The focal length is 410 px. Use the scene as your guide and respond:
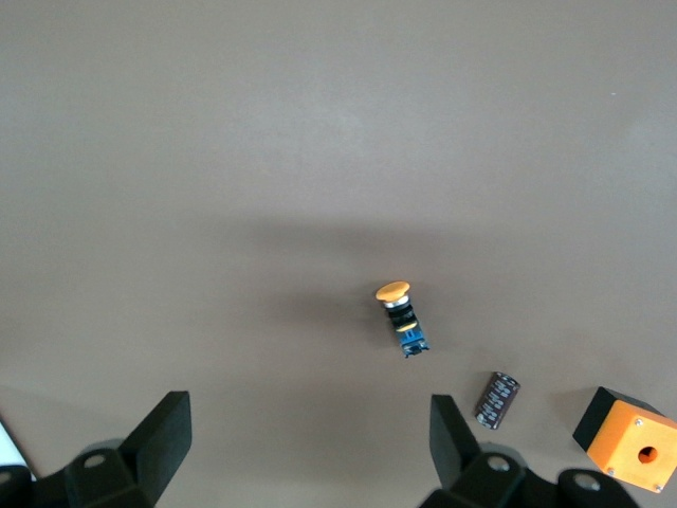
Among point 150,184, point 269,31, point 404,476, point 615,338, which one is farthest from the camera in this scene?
point 404,476

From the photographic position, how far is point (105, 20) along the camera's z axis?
1.370 feet

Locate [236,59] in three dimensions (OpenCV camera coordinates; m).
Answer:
(-0.109, -0.204, 0.424)

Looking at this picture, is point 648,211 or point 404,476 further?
point 404,476

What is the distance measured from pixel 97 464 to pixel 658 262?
558 millimetres

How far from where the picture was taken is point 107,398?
0.504 metres

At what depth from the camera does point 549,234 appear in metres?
0.457

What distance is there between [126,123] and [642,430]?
2.125ft

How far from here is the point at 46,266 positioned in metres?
0.470

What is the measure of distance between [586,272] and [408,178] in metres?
0.232

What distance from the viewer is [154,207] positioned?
45.6 centimetres

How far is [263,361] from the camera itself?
0.491 metres

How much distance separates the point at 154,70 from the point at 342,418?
44.9 cm

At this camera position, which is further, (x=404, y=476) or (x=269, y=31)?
(x=404, y=476)

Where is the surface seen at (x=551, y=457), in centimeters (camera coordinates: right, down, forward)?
(26.7, 25.7, 51.5)

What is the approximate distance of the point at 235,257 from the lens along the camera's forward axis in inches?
18.34

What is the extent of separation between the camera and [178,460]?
0.455ft

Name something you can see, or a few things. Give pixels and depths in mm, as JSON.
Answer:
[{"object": "black cylinder", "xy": [496, 398], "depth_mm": 474}, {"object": "orange box", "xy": [627, 452], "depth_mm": 442}]
